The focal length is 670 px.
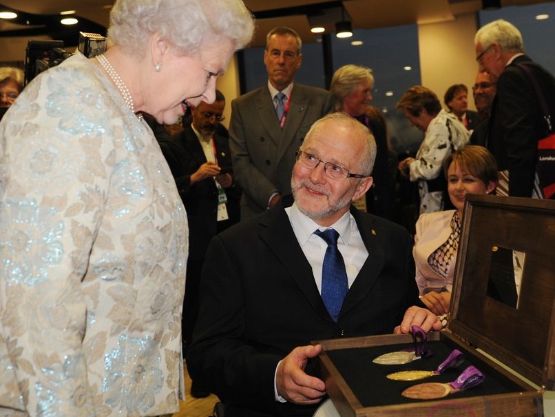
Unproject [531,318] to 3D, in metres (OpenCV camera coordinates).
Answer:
(0.45, 0.20, 1.20)

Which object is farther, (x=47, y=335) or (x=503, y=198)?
(x=503, y=198)

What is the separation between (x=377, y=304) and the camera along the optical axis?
200cm

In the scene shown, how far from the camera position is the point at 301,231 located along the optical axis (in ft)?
6.92

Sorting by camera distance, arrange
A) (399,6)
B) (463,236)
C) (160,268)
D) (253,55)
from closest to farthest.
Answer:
(160,268), (463,236), (399,6), (253,55)

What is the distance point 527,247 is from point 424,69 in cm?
874

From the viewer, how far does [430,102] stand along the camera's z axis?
477 cm

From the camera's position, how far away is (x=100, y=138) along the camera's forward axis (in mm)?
1084

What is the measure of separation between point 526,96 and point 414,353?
215 cm

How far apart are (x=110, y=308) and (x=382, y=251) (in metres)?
1.11

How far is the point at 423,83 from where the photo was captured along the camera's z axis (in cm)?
962

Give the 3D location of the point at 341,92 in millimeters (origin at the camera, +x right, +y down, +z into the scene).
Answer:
(412, -752, 4342)

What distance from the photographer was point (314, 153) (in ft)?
7.15

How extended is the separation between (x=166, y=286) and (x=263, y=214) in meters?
0.94

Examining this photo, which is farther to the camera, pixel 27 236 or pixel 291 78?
pixel 291 78

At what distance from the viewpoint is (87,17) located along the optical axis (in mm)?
8063

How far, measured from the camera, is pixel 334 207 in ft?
6.98

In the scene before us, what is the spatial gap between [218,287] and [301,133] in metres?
1.85

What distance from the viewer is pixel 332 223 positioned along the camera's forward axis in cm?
216

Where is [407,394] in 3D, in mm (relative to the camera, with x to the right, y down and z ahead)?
(239, 342, 1242)

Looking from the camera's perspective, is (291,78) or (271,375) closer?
(271,375)

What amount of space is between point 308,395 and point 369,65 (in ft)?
30.1

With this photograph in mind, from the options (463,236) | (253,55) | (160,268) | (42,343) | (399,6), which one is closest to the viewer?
(42,343)
